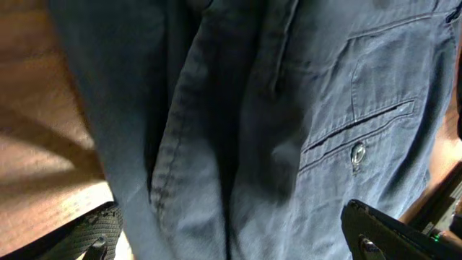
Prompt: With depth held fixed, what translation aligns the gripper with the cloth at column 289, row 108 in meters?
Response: right 0.03, up 0.03

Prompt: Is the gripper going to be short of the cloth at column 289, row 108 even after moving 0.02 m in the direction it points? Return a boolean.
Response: true

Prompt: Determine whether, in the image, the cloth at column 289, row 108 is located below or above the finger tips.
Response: above

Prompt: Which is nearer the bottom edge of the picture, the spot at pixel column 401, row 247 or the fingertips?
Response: the spot at pixel column 401, row 247

